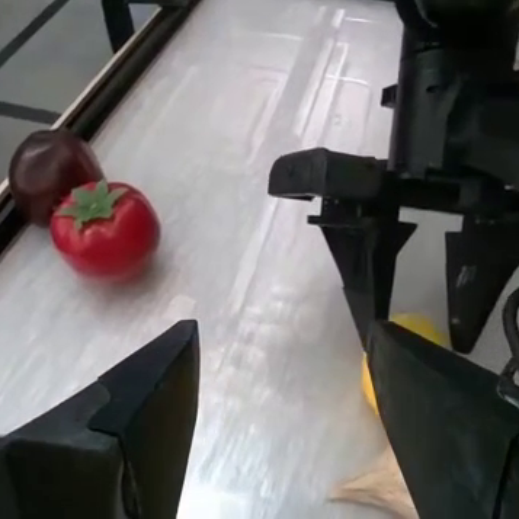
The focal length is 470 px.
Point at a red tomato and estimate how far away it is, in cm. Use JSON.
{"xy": [105, 227], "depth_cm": 29.7}
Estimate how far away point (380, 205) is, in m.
0.223
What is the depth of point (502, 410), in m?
0.064
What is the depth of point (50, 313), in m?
0.327
